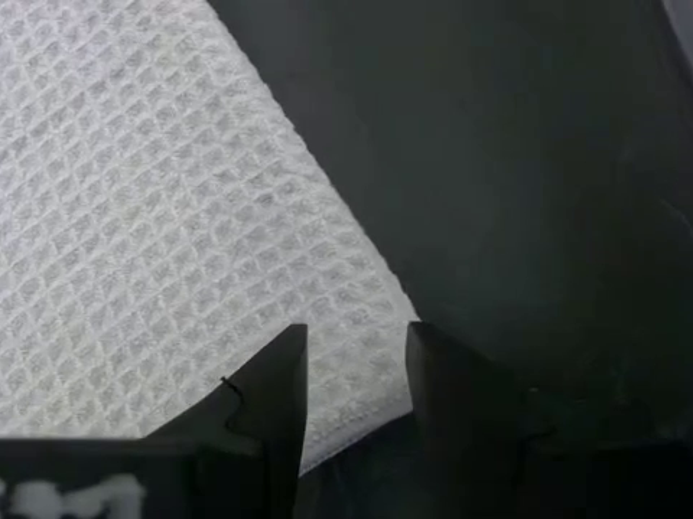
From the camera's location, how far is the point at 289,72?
5.93 inches

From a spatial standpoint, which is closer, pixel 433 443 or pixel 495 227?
pixel 433 443

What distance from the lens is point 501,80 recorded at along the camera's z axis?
151 mm

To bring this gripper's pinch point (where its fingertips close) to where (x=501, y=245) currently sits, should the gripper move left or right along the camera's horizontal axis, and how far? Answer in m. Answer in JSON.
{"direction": "right", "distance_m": 0.044}

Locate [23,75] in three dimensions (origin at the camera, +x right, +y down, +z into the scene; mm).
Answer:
(-108, -62, 149)

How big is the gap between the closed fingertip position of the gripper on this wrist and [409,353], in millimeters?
13

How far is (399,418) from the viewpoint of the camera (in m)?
0.135

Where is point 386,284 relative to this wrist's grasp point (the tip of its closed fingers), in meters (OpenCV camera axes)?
(0.009, -0.012, 0.031)

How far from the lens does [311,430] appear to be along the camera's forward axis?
0.132 metres

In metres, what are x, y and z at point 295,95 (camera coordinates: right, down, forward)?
(-0.017, -0.053, 0.150)

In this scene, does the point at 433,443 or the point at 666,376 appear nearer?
the point at 433,443

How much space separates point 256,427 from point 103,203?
0.114 m

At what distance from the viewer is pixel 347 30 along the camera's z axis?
15.3 cm

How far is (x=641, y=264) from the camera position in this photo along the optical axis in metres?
0.144

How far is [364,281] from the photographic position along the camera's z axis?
0.462 ft

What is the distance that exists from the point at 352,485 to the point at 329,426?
0.018m

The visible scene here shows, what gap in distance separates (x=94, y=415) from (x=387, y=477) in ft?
0.290

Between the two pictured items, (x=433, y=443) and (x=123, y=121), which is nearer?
(x=433, y=443)

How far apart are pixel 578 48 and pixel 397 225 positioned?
81 mm

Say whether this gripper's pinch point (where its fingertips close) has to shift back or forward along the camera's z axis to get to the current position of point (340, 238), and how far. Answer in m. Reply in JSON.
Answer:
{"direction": "forward", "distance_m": 0.033}

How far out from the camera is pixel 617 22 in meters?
0.154

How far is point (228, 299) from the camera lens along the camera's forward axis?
141mm

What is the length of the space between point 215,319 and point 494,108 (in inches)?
4.27

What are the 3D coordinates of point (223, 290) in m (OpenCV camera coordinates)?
(-0.038, 0.010, 0.141)

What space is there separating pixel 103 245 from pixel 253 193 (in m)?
0.050
